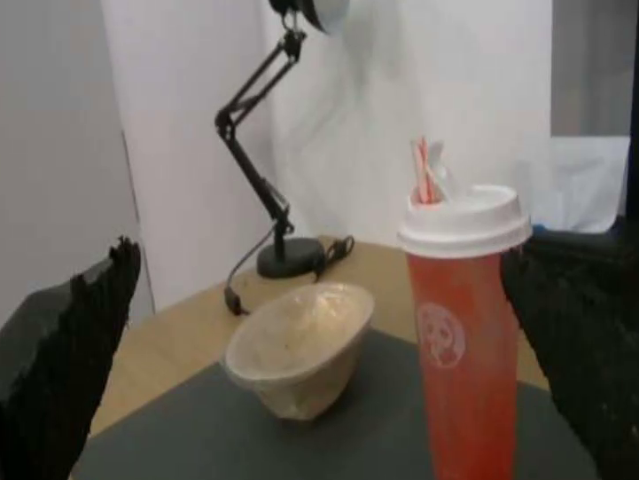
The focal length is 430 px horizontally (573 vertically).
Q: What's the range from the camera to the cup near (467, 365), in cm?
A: Depth: 30.0 centimeters.
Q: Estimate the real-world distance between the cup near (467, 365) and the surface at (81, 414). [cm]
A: Estimated: 26.5 centimeters.
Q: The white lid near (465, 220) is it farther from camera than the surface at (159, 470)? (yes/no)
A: No
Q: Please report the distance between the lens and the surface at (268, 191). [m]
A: 0.928 meters from the camera.
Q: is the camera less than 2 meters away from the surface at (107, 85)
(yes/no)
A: Yes
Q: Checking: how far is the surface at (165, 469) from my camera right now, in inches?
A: It's roughly 17.2 inches from the lens.
